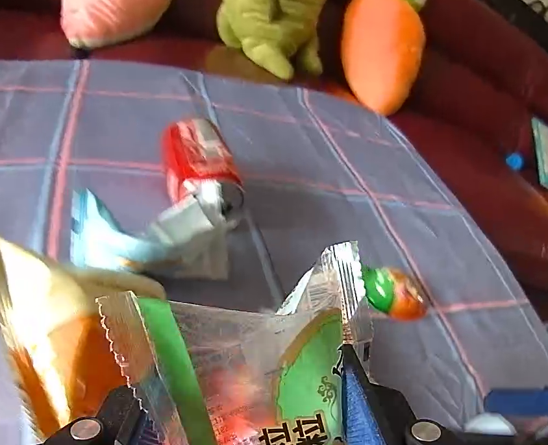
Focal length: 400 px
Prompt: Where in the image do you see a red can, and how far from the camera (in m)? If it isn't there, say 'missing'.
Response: x=199, y=159, 0.305 m

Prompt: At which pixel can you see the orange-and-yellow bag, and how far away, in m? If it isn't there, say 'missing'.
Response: x=37, y=315, 0.139 m

